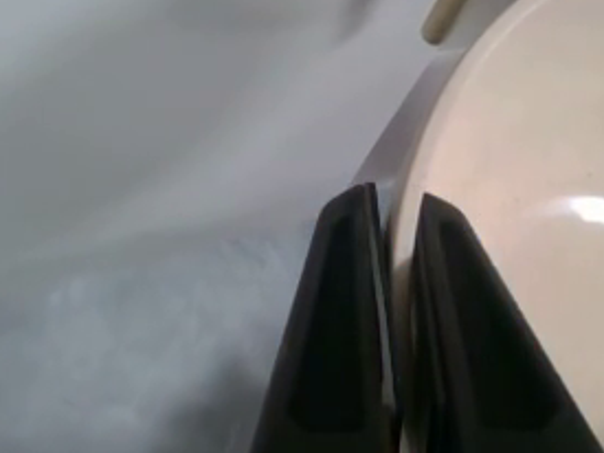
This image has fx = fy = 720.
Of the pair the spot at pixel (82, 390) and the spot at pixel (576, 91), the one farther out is the spot at pixel (82, 390).
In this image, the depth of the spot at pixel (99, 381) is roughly 77.7 cm.
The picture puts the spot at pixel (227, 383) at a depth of 79.7 cm.
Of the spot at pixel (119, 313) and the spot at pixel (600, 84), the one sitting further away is the spot at pixel (119, 313).
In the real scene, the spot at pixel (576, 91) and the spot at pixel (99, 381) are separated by 70.2 cm, point to point.
